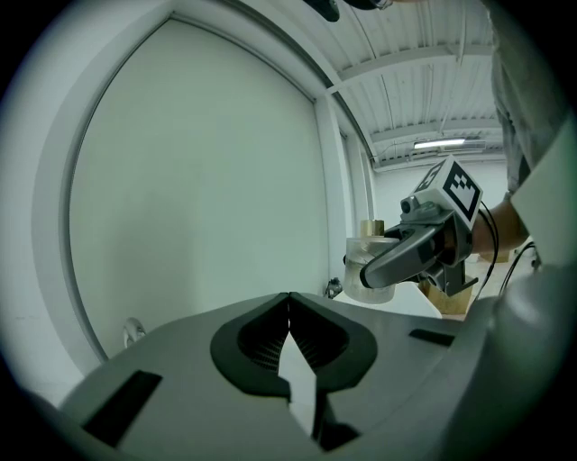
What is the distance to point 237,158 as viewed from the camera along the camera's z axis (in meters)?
0.540

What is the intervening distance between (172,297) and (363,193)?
2254 mm

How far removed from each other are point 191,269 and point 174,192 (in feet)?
0.871

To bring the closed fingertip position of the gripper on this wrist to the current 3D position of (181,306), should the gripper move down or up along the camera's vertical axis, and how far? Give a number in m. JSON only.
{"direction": "down", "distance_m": 0.209}

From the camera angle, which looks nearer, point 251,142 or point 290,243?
point 251,142

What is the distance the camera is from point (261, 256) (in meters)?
0.645

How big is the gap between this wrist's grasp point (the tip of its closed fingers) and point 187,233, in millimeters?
449

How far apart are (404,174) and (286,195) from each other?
4.179 m

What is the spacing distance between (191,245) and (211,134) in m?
0.440

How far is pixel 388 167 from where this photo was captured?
9.839 ft

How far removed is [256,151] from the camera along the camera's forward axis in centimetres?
62.0

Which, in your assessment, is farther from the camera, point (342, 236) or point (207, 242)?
point (342, 236)

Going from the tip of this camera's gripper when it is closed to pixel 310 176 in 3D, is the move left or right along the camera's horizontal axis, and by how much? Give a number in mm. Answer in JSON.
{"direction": "right", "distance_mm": 158}

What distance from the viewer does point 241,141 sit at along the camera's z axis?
54.7cm

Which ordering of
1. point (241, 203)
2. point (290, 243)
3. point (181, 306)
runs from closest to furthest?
1. point (181, 306)
2. point (241, 203)
3. point (290, 243)

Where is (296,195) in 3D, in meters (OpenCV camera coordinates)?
(0.046, -0.220, 0.860)

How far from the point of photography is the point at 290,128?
83.3cm

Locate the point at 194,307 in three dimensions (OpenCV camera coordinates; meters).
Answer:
(-0.339, 0.279, 0.390)

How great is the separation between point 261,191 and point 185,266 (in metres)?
0.458

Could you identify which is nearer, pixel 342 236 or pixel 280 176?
pixel 280 176

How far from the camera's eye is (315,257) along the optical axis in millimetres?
1048

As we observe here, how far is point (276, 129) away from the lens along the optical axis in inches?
28.50

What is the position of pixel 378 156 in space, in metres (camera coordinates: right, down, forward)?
(2.328, -1.929, 2.928)

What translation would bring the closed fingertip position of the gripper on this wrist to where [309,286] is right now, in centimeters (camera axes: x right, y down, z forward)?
(14.9, 38.1, 87.2)

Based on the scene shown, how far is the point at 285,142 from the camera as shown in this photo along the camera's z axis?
78.5 centimetres

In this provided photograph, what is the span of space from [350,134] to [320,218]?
5.623ft

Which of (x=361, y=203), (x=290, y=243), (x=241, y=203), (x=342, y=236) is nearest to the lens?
(x=241, y=203)
